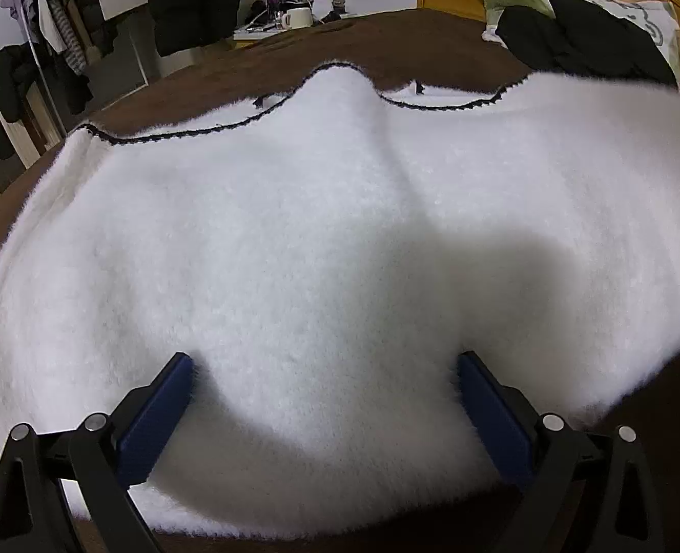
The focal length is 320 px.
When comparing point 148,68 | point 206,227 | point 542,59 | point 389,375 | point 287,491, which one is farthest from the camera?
point 148,68

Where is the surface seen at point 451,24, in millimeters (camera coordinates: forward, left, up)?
(568, -297, 627)

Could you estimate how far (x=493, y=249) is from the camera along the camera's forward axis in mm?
132

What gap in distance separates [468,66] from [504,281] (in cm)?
40.5

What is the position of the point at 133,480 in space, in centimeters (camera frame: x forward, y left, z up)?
(5.5, 5.2, -5.3)

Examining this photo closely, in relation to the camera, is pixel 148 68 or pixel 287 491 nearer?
pixel 287 491

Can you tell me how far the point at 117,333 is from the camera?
109mm

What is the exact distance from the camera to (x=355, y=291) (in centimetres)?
12.1

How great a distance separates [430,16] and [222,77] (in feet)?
2.217

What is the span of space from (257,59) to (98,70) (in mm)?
1694

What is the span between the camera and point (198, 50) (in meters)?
1.081

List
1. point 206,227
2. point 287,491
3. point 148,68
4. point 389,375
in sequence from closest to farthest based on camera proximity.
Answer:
point 287,491 < point 389,375 < point 206,227 < point 148,68

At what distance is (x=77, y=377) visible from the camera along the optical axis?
9.6 cm

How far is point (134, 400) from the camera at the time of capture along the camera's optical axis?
0.237 ft

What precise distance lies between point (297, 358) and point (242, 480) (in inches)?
1.94

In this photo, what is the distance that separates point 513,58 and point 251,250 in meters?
0.643

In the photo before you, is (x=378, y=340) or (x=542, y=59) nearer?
(x=378, y=340)

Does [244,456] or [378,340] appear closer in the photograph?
[244,456]

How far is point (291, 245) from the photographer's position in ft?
0.430

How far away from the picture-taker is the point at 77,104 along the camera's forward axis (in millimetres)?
981

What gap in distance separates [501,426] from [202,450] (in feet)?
0.321

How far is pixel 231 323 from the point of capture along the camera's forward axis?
11.5cm

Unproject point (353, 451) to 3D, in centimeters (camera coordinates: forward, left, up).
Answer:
(9.5, -0.5, -5.9)
